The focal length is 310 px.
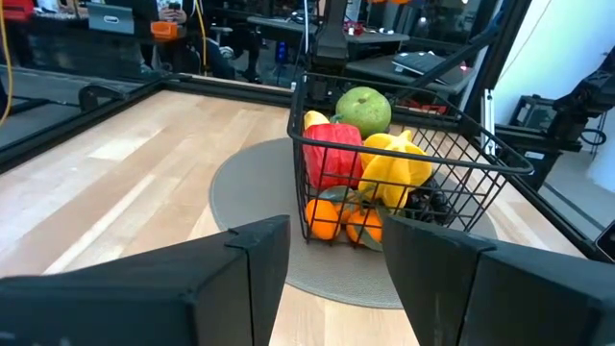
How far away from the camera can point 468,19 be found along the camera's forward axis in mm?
2832

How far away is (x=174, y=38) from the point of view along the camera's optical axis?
2230mm

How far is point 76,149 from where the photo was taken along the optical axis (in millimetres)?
435

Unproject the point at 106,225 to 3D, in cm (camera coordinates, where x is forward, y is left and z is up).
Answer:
(31.7, 21.0, -5.1)

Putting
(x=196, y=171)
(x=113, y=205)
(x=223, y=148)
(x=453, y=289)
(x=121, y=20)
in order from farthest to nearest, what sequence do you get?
(x=121, y=20) > (x=223, y=148) > (x=196, y=171) > (x=113, y=205) > (x=453, y=289)

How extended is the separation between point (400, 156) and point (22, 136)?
0.480 m

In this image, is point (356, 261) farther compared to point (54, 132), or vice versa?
point (54, 132)

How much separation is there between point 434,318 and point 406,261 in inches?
0.73

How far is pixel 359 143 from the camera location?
1.204ft

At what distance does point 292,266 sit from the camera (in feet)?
0.996

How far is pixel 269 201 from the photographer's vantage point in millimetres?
393

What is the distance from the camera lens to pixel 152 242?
0.306m

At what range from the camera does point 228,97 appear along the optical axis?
747 mm

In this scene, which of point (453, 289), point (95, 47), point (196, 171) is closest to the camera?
point (453, 289)

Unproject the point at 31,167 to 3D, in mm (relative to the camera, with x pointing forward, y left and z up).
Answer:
(383, 347, 10)

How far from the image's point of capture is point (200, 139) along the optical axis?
1.720 ft

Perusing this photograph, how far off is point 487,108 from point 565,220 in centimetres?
33.9

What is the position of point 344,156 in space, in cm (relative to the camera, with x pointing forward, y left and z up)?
(32.0, -3.5, 2.0)

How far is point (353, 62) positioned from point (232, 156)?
0.788m

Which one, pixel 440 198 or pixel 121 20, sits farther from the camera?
pixel 121 20

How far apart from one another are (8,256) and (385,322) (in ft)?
1.090

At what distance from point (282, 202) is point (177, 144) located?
221 millimetres

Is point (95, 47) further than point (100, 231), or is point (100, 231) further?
point (95, 47)
